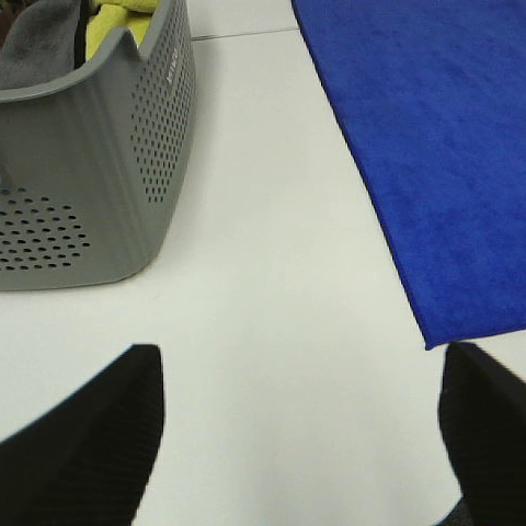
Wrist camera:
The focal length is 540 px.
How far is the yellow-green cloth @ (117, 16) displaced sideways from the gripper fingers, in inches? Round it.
left: 6 inches
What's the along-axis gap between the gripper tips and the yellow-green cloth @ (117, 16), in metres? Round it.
0.40 metres
